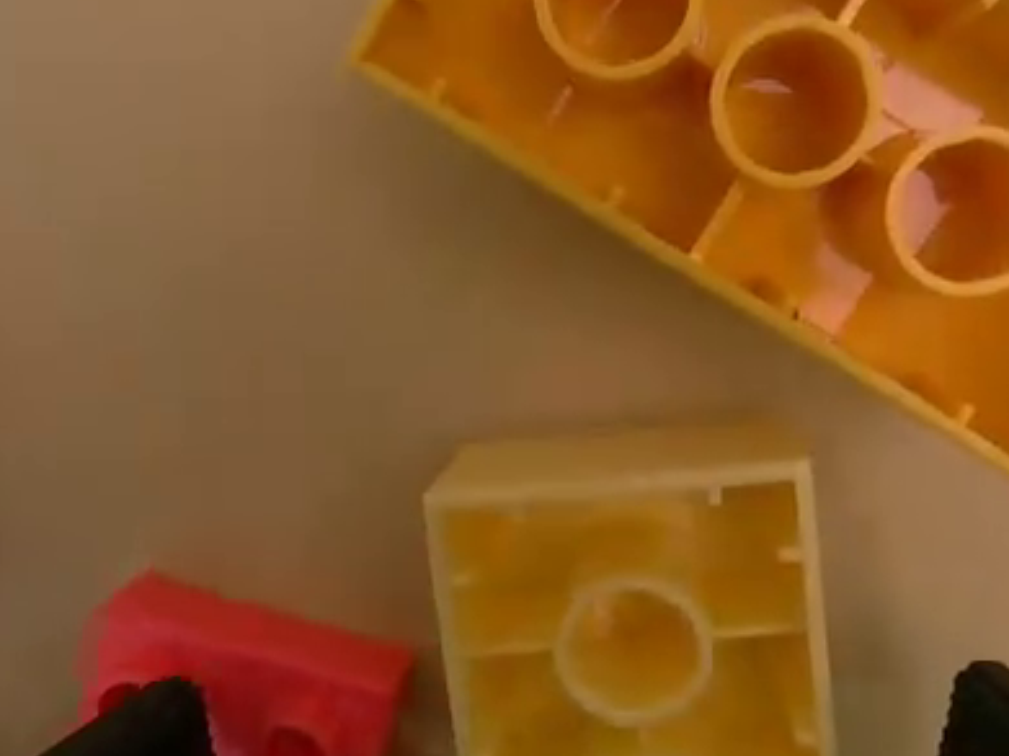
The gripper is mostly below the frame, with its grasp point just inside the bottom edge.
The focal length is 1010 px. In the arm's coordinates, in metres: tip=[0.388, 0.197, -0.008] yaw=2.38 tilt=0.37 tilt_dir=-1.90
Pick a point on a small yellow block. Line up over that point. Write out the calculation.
Small yellow block: pixel (636, 700)
Going straight down, the gripper lands at: (579, 726)
Gap right in the picture ≈ 0.007 m
Gap up in the picture ≈ 0.008 m
Picture right, in the arm's axes = (cos(yaw), sin(yaw)) = (cos(2.38), sin(2.38)) = (-0.724, 0.690)
Picture up, in the arm's axes = (-sin(yaw), cos(yaw)) = (-0.690, -0.724)
Move = gap right × picture right + gap up × picture up = 0.007 × (-0.724, 0.690) + 0.008 × (-0.690, -0.724) = (-0.011, -0.001) m
Target = tip + move = (0.388, 0.197) + (-0.011, -0.001) = (0.377, 0.196) m
Length of the move = √((-0.011)² + (-0.001)²) = 0.011 m
Already lined up (within 0.02 m)? 0.011 < 0.02, so yes
